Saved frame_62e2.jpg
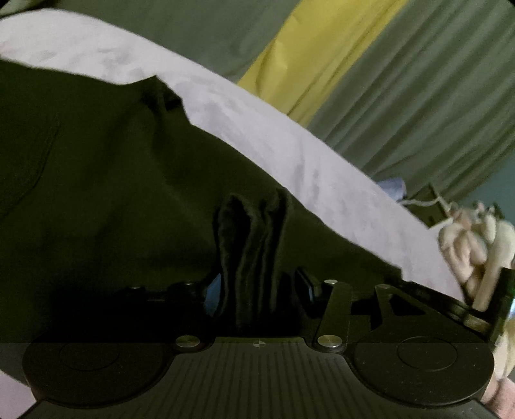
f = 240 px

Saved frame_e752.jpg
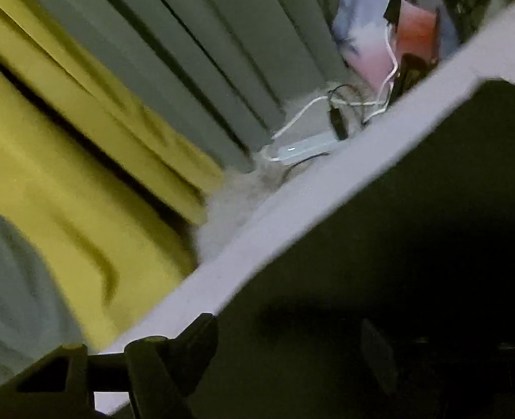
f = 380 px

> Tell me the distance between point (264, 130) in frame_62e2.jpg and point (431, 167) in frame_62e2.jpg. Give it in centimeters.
153.4 cm.
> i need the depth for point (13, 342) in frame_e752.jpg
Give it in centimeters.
97.7 cm.
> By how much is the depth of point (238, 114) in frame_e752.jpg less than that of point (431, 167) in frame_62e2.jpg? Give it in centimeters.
35.7 cm.
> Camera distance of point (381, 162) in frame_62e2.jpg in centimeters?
138.1 cm.
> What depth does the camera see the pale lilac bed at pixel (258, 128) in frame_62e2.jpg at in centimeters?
34.0 cm.
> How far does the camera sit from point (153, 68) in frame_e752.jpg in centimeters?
81.3 cm.
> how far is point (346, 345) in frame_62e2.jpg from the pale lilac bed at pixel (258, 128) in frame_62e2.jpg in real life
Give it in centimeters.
32.5 cm.
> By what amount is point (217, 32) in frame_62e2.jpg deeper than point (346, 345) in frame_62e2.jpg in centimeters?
76.8 cm.
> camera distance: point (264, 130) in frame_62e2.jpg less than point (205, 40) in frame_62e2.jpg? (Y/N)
Y.
